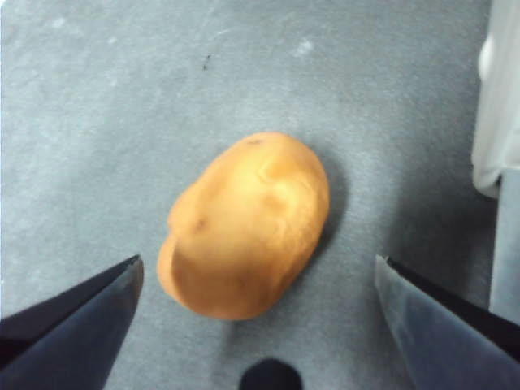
fingertip distance (the oven at [505, 105]) (inches) = 3.8
